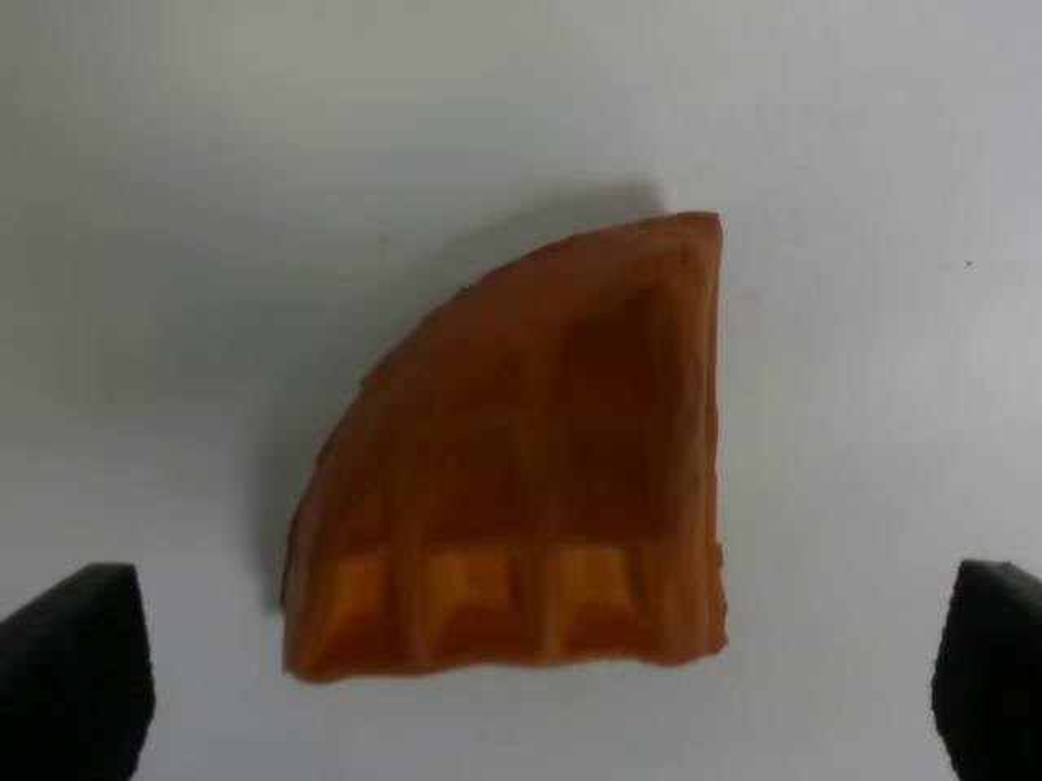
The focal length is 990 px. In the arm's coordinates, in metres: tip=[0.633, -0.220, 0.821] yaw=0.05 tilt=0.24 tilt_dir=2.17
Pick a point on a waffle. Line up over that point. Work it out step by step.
Waffle: pixel (521, 472)
Going straight down, the gripper lands at: (564, 517)
Gap right in the picture ~ -0.008 m
Gap up in the picture ~ 0.007 m
Picture right, in the arm's axes = (cos(yaw), sin(yaw)) = (cos(0.05), sin(0.05)) = (0.999, 0.050)
Picture up, in the arm's axes = (-sin(yaw), cos(yaw)) = (-0.050, 0.999)
Move = gap right * picture right + gap up * picture up = -0.008 * (0.999, 0.050) + 0.007 * (-0.050, 0.999) = (-0.008, 0.007) m
New position = tip + move = (0.633, -0.220) + (-0.008, 0.007) = (0.625, -0.213) m
Length of the move = sqrt((-0.008)**2 + 0.007**2) = 0.011 m
Lined up already (within 0.02 m)? 0.011 < 0.02, so yes
